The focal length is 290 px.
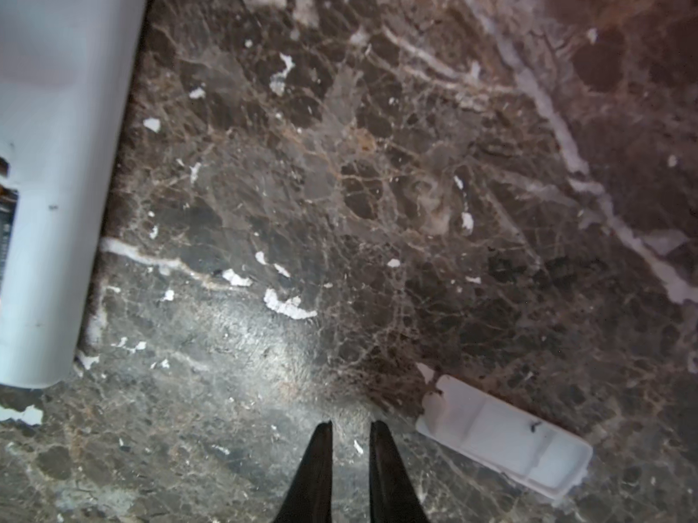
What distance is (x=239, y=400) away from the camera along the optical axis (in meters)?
0.118

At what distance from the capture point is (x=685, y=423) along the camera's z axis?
105mm

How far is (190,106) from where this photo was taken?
0.108 meters

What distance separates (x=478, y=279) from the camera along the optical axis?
0.348 ft

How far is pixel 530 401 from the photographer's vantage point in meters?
0.109

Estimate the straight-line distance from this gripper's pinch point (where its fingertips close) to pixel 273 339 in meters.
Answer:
0.044

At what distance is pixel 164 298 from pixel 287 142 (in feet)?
0.247

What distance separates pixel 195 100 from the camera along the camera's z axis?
0.107m

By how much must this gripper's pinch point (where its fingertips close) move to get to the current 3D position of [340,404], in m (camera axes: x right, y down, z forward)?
(-0.002, 0.000, 0.023)

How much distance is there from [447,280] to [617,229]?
0.059 meters

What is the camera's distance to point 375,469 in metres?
0.070

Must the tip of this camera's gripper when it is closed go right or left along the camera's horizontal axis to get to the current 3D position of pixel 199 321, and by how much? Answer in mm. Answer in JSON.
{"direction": "left", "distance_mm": 58}

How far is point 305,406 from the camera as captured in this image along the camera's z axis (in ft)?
0.381

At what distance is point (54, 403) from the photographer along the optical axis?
0.412 ft

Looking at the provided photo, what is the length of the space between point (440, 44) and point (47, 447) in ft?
0.728

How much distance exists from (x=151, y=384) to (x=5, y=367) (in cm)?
4.5

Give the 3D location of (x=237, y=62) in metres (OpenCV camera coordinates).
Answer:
(-0.039, -0.065, 0.105)

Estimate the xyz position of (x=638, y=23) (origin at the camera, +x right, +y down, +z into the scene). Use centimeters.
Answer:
(9.0, -6.9, 9.4)

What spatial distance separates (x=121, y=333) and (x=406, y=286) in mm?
117

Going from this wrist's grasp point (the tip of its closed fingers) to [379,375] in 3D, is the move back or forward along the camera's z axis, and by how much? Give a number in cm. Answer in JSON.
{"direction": "forward", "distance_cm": 2.0}

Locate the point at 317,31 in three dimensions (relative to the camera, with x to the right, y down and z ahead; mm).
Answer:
(-11, -73, 102)

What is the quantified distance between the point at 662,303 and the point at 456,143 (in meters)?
0.089

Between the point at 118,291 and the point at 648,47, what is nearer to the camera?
the point at 648,47
